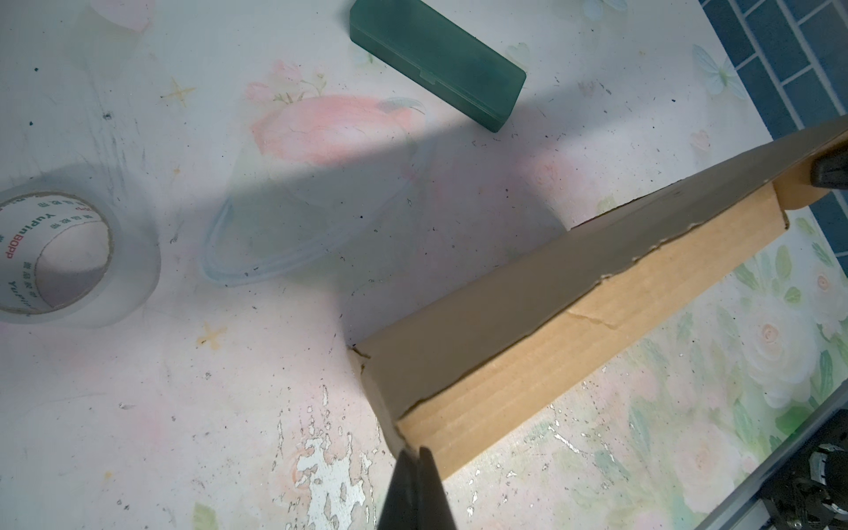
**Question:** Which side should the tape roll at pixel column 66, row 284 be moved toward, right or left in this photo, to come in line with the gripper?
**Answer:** Right.

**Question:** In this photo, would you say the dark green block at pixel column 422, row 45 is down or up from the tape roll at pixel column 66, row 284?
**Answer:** Up.

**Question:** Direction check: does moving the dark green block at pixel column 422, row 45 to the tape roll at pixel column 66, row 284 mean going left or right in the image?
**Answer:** Left.

